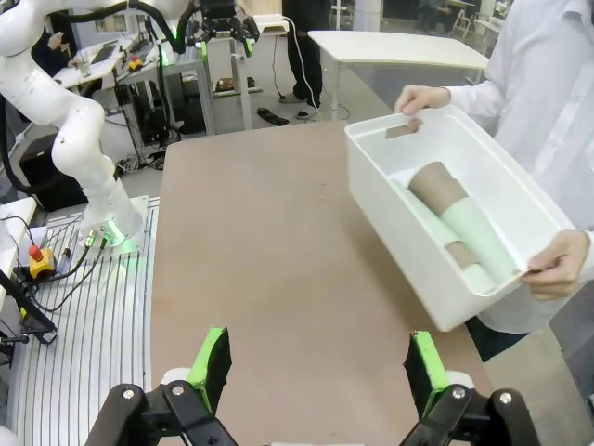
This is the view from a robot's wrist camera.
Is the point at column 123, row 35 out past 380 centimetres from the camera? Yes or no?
No.
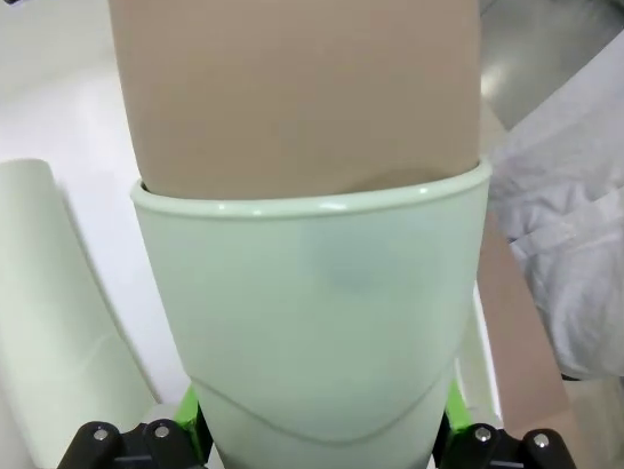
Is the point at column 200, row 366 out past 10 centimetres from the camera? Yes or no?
No.
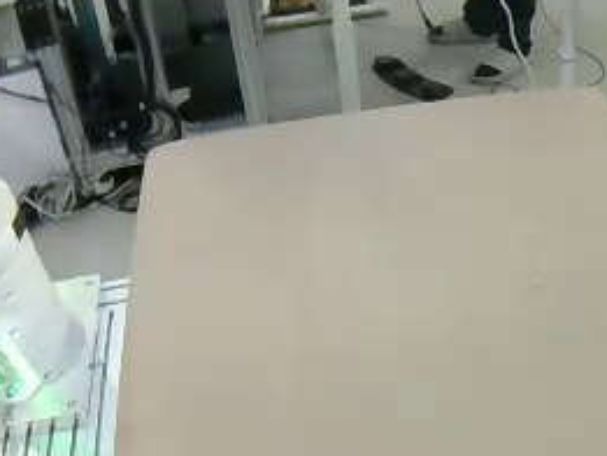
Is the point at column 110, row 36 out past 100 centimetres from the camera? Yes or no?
Yes.
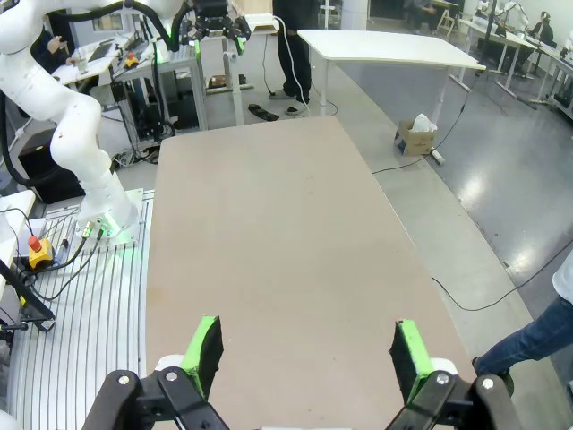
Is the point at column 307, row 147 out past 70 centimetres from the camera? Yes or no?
Yes.
